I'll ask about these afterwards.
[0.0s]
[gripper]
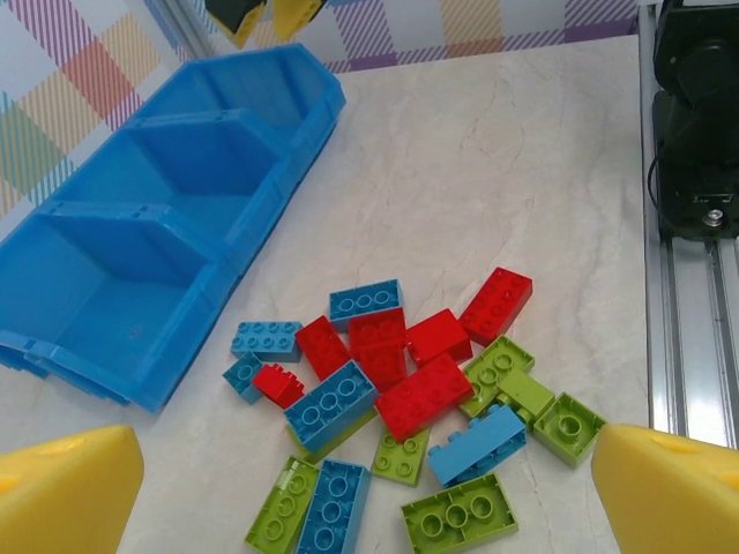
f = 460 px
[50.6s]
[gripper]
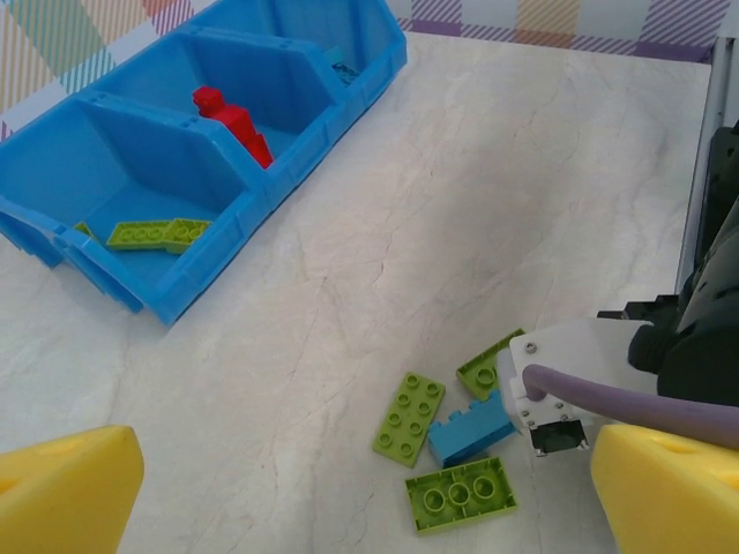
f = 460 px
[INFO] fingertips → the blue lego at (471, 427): 0.22 meters.
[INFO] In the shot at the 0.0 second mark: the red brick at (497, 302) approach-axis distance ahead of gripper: 0.24 meters.
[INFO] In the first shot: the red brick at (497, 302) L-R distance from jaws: Right by 0.11 meters.
